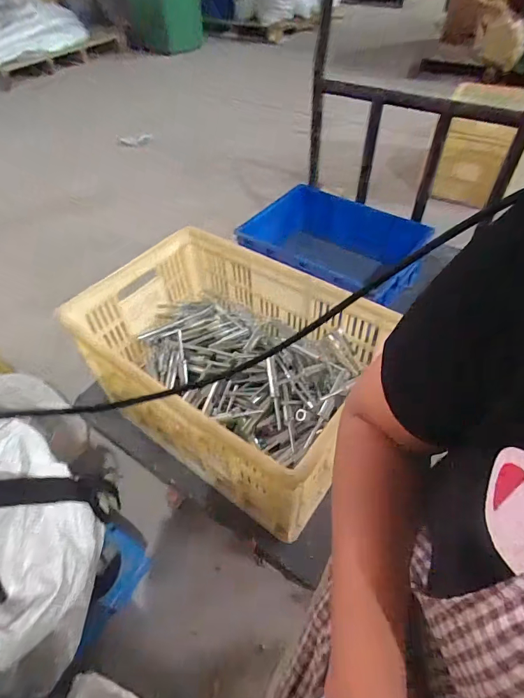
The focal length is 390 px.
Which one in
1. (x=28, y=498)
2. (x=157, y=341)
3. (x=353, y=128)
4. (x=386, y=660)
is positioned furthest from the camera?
(x=353, y=128)

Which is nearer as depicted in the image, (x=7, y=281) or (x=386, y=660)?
(x=386, y=660)

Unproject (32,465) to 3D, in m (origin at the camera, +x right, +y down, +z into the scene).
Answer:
(-0.257, 0.131, 0.442)

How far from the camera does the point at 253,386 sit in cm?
72.4

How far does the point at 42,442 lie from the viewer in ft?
1.547

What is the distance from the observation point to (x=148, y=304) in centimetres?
75.9

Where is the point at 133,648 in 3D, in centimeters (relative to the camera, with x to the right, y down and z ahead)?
(-22.7, 52.9, 69.4)

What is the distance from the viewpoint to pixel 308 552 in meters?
0.612

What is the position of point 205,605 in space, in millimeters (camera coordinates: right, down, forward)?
(-108, 493, 756)

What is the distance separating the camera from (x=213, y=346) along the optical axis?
0.765 meters

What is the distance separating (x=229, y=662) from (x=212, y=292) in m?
0.702

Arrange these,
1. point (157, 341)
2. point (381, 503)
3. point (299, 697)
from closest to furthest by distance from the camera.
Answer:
point (381, 503), point (299, 697), point (157, 341)

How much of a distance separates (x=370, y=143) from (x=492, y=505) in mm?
1103

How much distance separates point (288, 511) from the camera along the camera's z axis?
0.623 metres

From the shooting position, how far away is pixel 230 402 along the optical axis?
69.2 centimetres

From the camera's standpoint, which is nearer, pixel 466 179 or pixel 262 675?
pixel 262 675

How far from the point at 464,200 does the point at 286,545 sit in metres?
1.630

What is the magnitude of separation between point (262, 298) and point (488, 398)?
51.3 centimetres

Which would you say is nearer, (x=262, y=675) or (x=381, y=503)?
(x=381, y=503)

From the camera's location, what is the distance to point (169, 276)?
774 mm

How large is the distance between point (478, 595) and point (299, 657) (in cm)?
23.5

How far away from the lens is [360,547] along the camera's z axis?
0.919 feet

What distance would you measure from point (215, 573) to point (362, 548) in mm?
620
